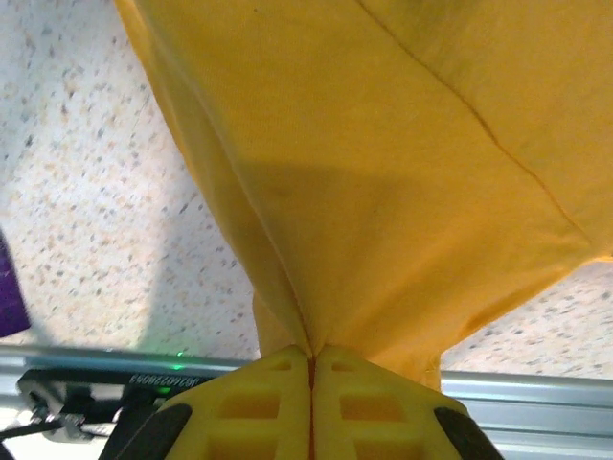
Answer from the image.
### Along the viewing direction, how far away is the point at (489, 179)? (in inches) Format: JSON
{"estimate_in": 6.5}

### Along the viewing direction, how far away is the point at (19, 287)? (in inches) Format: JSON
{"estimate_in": 8.6}

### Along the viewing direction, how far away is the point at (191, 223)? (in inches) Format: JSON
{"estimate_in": 7.6}

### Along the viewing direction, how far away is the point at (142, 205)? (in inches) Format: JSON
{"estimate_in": 7.4}

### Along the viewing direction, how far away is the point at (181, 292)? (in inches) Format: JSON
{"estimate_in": 8.4}

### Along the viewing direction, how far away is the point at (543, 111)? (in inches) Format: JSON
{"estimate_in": 6.2}

